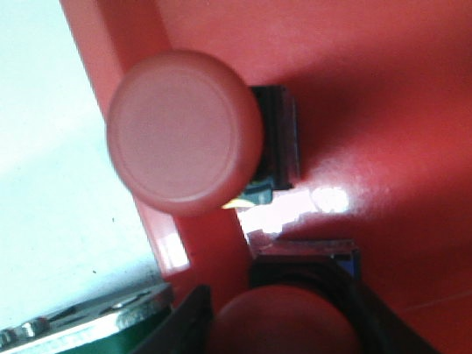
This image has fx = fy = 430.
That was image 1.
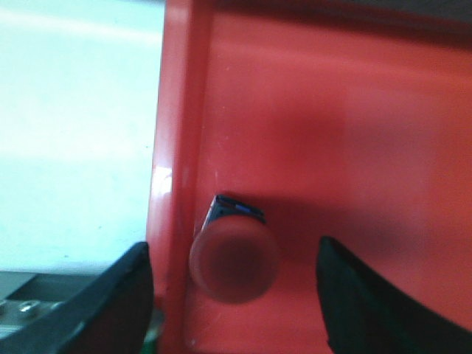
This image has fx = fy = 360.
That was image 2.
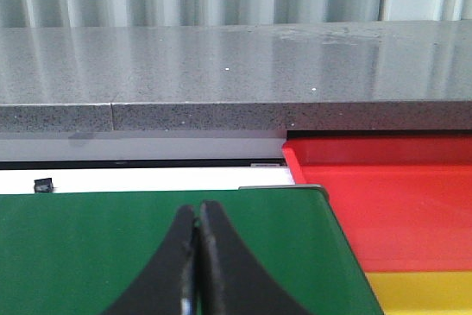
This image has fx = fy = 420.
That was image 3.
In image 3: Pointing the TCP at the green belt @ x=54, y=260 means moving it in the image down.
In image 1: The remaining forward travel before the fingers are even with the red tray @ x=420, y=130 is 6 centimeters.
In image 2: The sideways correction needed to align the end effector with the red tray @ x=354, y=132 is 7 centimeters right.
